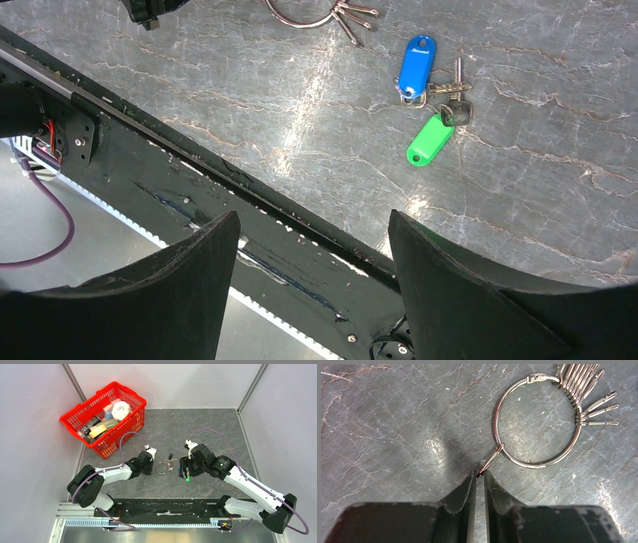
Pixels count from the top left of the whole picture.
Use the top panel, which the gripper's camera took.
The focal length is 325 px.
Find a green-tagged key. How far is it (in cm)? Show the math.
Location: (430, 141)
Edges: (411, 164), (442, 123)
Apparent size = sqrt((442 - 411)**2 + (164 - 123)**2) = 51 px
Actual size ~ 4.1 cm
Distance = focal length * actual size / apparent size = 325 * 4.1 / 51 = 26.1 cm
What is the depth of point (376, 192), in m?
0.301
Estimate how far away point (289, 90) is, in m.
0.300
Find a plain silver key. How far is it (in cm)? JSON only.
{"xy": [449, 88], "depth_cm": 25.2}
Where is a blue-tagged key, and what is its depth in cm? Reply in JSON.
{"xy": [416, 66], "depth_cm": 25.4}
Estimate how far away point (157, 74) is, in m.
0.342
